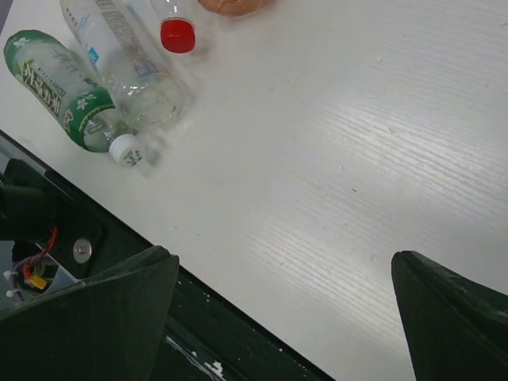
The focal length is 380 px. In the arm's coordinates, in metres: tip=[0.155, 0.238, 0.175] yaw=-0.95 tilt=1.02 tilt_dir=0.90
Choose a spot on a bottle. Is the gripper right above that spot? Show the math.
Bottle: pixel (41, 63)
Going straight down, the gripper lands at: (373, 249)
Gap right in the picture: about -0.335 m
Gap up in the picture: about 0.192 m
Picture right, in the arm's axes = (cos(yaw), sin(yaw)) = (cos(-0.95), sin(-0.95)) = (0.582, -0.813)
Picture up, in the arm's axes = (-sin(yaw), cos(yaw)) = (0.813, 0.582)
Move = gap right * picture right + gap up * picture up = -0.335 * (0.582, -0.813) + 0.192 * (0.813, 0.582) = (-0.039, 0.384) m
New position = tip + move = (0.155, 0.238) + (-0.039, 0.384) = (0.116, 0.622) m
Length of the move = sqrt((-0.039)^2 + 0.384^2) = 0.386 m
Lined up (within 0.02 m)? 0.386 >= 0.02, so no
